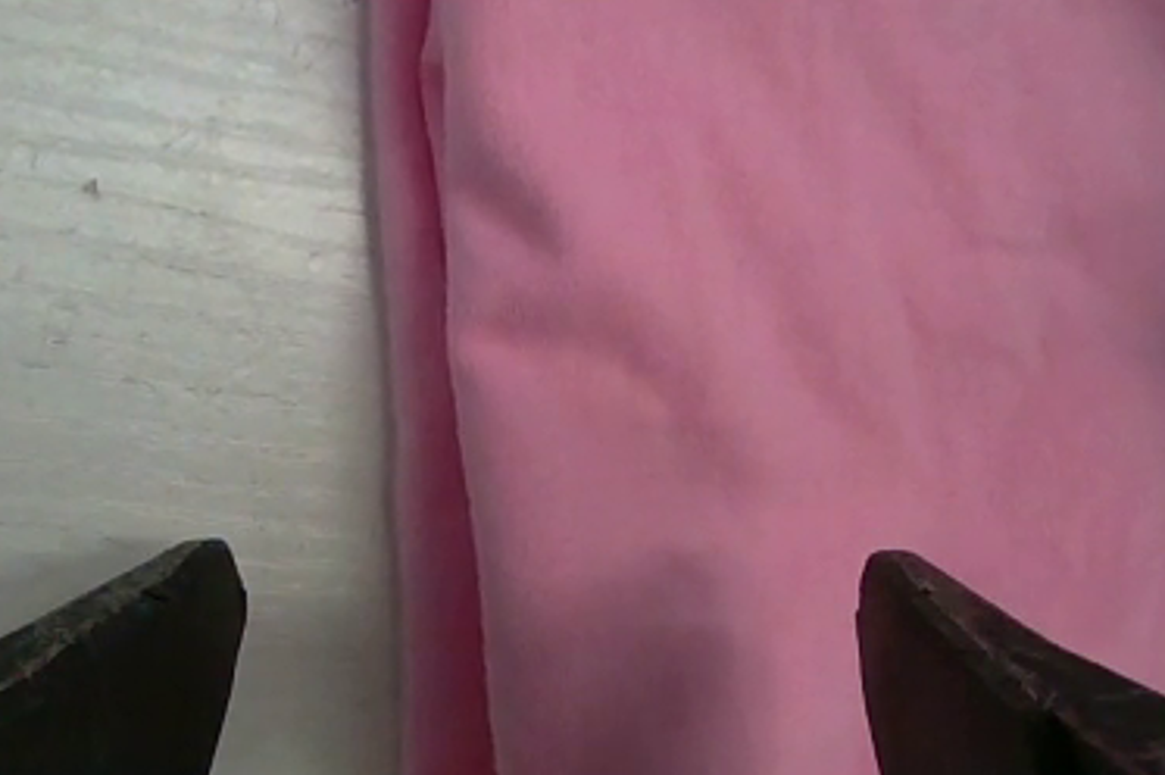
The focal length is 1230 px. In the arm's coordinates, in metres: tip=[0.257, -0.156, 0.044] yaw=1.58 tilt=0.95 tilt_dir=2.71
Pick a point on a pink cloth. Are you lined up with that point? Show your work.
Pink cloth: pixel (869, 45)
Spot straight below the gripper: (517, 570)
Error right in the image ≈ 0.058 m
Error up in the image ≈ 0.072 m
Image right, in the arm's axes = (cos(yaw), sin(yaw)) = (cos(1.58), sin(1.58)) = (-0.009, 1.000)
Image up, in the arm's axes = (-sin(yaw), cos(yaw)) = (-1.000, -0.009)
Move = error right × image right + error up × image up = 0.058 × (-0.009, 1.000) + 0.072 × (-1.000, -0.009) = (-0.073, 0.057) m
Goal = tip + move = (0.257, -0.156) + (-0.073, 0.057) = (0.184, -0.099) m
Length of the move = √((-0.073)² + 0.057²) = 0.093 m
Lined up (within 0.02 m)? 0.093 ≥ 0.02, so no
